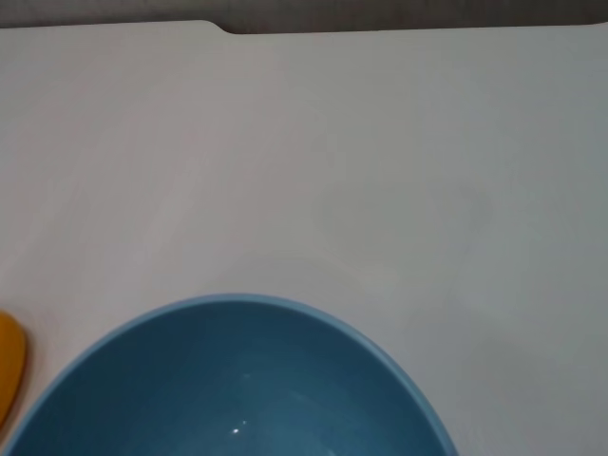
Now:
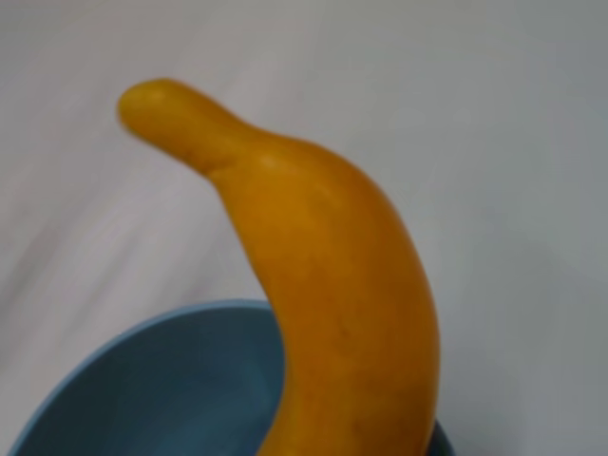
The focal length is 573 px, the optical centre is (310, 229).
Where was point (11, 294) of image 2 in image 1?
out of view
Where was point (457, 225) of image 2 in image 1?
[356, 263]
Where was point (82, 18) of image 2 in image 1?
[49, 68]
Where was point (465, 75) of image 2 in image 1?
[374, 137]
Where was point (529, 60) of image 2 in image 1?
[427, 127]
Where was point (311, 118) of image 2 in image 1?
[244, 167]
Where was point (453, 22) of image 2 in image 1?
[370, 91]
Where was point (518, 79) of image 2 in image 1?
[416, 142]
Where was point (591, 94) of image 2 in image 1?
[472, 158]
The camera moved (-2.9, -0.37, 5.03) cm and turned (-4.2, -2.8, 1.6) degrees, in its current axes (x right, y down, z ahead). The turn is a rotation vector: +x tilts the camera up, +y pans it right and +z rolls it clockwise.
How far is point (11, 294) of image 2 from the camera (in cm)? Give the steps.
Same point in image 1: out of view, so can't triangulate
Depth ≈ 36.2 cm
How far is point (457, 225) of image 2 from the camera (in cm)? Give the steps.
Same point in image 1: (356, 263)
Lens distortion: small
Corrected for the turn = (356, 263) rotated by (4.2, 2.8, -1.6) degrees = (385, 219)
Disparity in x = 385 - 457 = -72 px
Pixels from centre = 385 - 310 = 75 px
Depth = (focal length × move right - pixels from centre × move ahead) / disparity = (573 × (-2.9) - 75 × 5.03) / (-72) = (-1661.7 - 377.25) / (-72) = -2038.95 / (-72) = 28.3 cm
